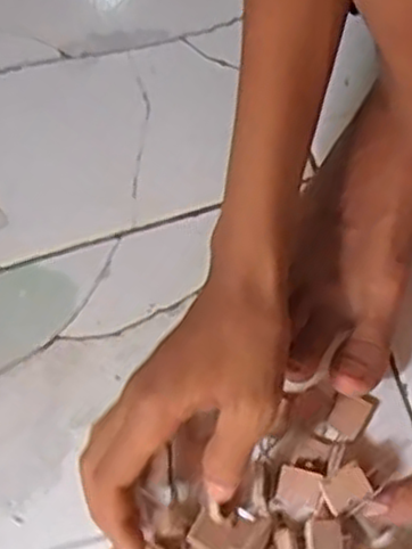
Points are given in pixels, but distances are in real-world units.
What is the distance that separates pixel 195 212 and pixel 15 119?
0.474 ft

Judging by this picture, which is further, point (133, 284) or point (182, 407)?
point (133, 284)

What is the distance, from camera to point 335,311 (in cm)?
47.3

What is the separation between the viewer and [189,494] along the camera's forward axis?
469 millimetres

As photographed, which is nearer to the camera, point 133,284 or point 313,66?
point 313,66

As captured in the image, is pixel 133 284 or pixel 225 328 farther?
pixel 133 284

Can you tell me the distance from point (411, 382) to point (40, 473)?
22.8cm

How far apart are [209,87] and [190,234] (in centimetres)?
11.2

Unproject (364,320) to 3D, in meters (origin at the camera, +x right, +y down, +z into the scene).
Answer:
(0.092, 0.026, 0.462)

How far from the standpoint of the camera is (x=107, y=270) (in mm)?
520

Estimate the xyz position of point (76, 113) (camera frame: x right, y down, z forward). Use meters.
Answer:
(-0.089, -0.112, 0.554)

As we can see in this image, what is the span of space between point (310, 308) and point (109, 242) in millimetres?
140

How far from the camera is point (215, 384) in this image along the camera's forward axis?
0.403 meters

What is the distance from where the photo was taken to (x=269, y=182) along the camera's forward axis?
0.419m

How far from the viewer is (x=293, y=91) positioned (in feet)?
1.378

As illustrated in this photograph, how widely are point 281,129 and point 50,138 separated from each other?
0.195 meters

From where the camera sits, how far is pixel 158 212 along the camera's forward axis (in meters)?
0.532

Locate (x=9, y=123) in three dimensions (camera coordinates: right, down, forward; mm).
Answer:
(-136, -105, 557)

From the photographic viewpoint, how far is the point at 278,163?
42.0 centimetres

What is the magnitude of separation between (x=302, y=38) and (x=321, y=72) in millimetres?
23

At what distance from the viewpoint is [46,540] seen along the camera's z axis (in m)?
0.467
